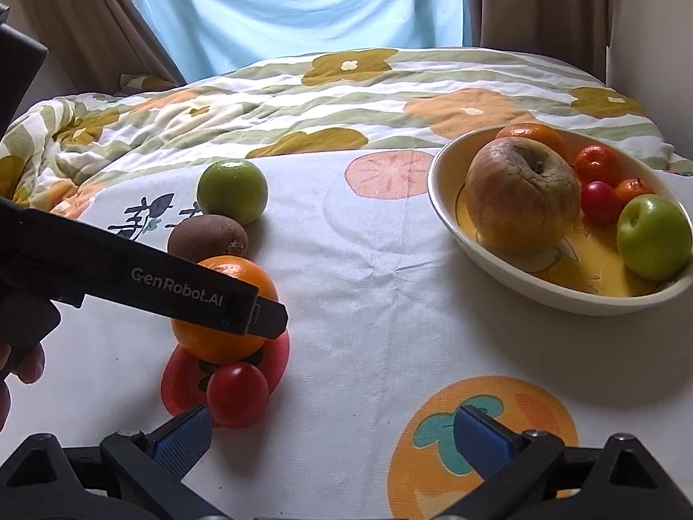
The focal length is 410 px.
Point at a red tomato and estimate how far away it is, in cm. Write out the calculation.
Pixel: (238, 395)
Edge pixels: (237, 362), (237, 428)
Apparent span = 428 − 362 = 66 px
Real span ≈ 3.3 cm
Depth = focal length × real span ÷ apparent span = 410 × 3.3 ÷ 66 = 20.5 cm
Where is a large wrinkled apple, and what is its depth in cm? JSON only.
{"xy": [521, 189], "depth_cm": 18.9}
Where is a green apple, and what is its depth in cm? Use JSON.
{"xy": [653, 234], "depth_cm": 17.7}
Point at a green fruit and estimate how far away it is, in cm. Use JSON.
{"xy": [232, 187], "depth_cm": 27.8}
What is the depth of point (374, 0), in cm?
117.6
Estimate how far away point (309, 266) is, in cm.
26.6
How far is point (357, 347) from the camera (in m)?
0.22
